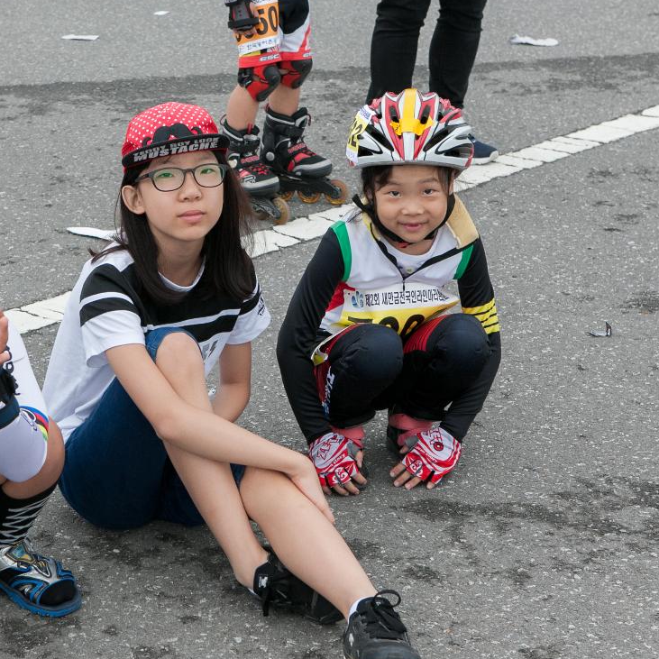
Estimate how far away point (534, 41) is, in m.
8.648
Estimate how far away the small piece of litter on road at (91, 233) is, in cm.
547.3
